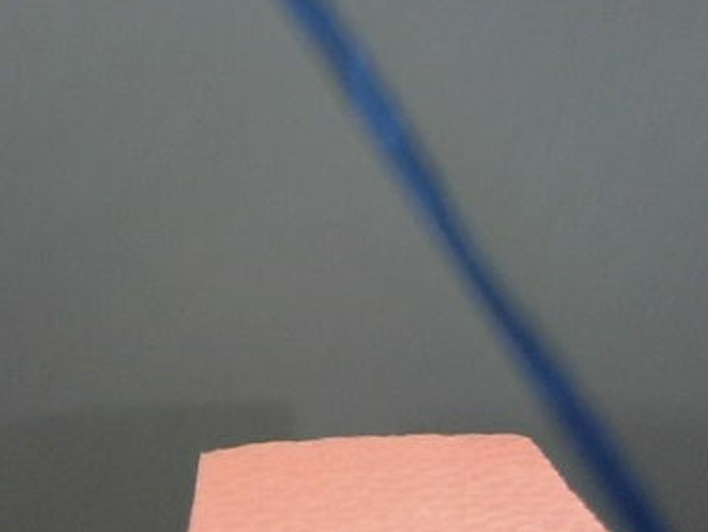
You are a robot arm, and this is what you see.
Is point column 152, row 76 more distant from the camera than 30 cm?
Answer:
no
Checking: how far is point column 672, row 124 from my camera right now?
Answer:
around 21.5 cm
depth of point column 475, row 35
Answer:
around 20.3 cm
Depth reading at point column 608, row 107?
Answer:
around 21.1 cm
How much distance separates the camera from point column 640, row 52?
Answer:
around 21.1 cm
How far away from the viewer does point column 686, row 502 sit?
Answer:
around 22.2 cm
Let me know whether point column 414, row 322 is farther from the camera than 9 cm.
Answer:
yes
